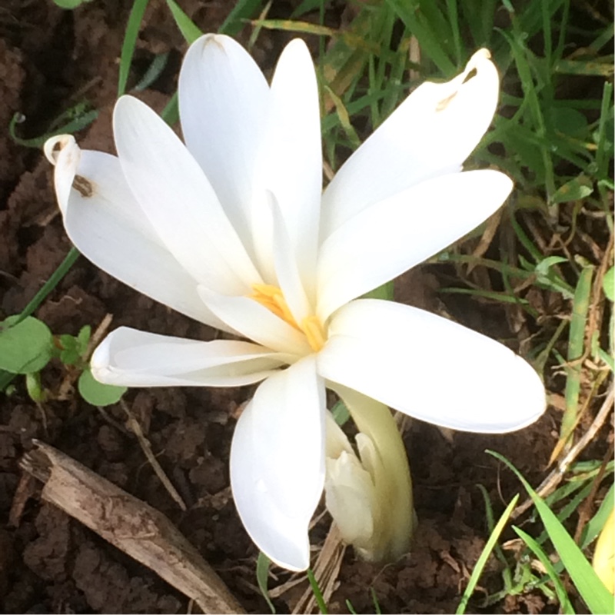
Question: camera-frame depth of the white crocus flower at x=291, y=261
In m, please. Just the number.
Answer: 0.173

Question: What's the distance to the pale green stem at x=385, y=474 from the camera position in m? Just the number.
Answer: 0.197

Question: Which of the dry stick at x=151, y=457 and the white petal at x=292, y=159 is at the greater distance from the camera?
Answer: dry stick

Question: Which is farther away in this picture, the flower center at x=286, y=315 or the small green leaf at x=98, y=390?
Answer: small green leaf

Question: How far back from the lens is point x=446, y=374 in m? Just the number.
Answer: 0.164

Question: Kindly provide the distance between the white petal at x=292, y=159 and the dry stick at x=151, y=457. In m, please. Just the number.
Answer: 0.077

